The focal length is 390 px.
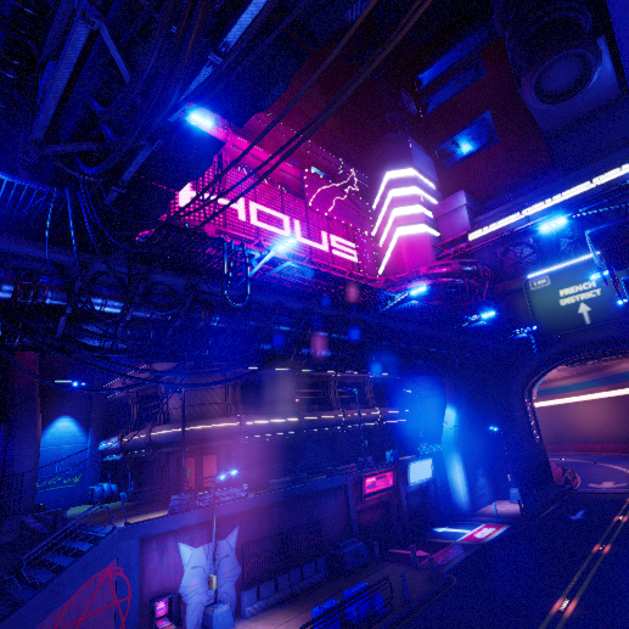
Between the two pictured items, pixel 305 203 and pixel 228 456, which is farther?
pixel 305 203

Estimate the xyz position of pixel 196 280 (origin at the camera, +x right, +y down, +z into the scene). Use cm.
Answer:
(-370, -108, 1263)

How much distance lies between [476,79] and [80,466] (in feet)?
203

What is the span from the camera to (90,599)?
549 inches

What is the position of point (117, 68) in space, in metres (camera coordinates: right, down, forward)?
(-3.79, -4.76, 7.81)

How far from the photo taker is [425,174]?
4761 cm

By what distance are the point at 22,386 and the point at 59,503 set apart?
995cm

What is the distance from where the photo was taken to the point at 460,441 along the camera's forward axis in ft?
101

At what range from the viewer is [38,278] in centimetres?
1070

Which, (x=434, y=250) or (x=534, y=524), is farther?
(x=434, y=250)

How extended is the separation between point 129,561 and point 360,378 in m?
25.0

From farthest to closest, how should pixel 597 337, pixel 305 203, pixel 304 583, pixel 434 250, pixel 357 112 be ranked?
pixel 357 112 → pixel 434 250 → pixel 305 203 → pixel 597 337 → pixel 304 583

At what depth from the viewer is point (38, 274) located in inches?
441

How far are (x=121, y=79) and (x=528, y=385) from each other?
125 feet

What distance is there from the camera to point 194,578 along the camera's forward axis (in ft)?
54.3

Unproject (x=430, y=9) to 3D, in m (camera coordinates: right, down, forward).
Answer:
(18.04, -47.24, 59.26)

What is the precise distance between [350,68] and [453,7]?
19770 millimetres

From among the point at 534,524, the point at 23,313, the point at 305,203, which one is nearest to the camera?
the point at 23,313

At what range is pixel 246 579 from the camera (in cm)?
1801

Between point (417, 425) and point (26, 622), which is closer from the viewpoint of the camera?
point (26, 622)

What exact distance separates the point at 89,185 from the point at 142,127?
571 cm

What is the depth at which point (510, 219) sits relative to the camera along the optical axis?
120 ft

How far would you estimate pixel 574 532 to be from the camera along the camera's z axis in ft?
73.0
